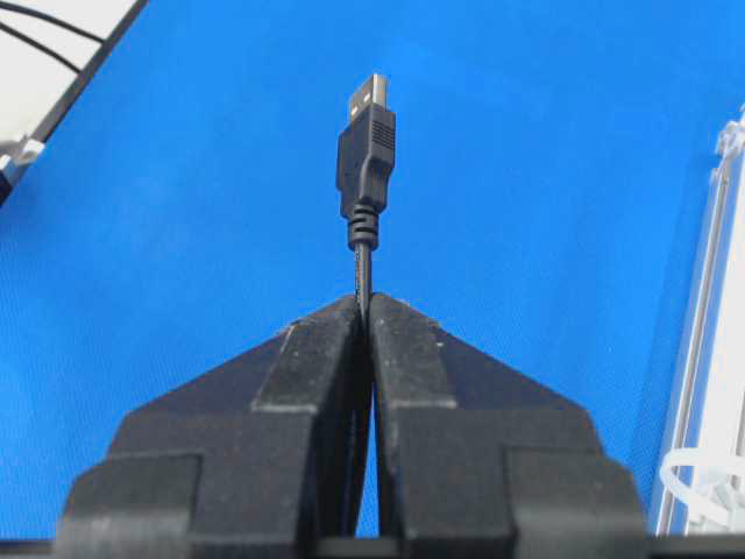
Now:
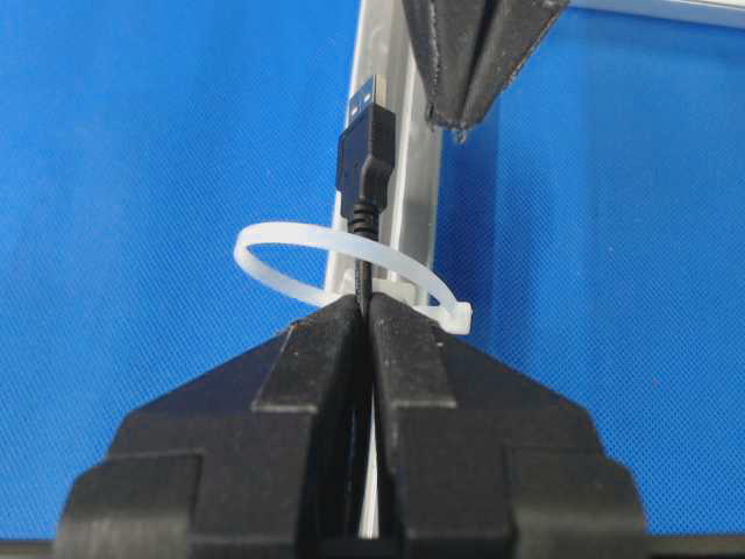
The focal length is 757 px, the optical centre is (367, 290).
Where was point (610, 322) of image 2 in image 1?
out of view
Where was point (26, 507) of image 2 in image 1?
out of view
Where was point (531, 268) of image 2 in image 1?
out of view
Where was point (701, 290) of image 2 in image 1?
out of view
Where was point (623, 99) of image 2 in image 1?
out of view
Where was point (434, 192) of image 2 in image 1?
out of view
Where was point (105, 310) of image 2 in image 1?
hidden
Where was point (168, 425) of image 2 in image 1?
on the gripper
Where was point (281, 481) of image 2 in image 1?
on the gripper
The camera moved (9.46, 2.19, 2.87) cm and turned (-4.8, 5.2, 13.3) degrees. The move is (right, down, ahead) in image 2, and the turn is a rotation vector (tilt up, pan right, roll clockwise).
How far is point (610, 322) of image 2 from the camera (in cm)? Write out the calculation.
In image 1: out of view, so can't triangulate
Depth ≈ 23.8 cm
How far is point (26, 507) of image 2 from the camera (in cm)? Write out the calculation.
In image 1: out of view, so can't triangulate
Depth ≈ 20.5 cm
